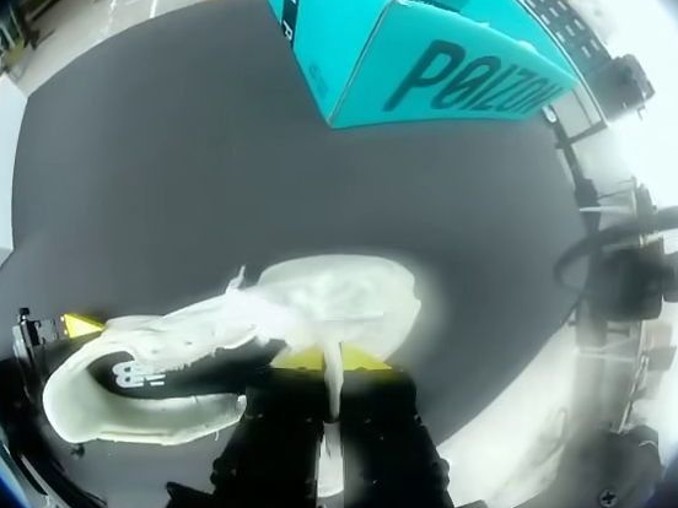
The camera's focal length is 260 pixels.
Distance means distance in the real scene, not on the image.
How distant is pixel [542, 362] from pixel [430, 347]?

26.4 centimeters or so.

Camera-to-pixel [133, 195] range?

Maybe 18.2 centimeters.

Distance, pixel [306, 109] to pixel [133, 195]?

~19.2 centimeters

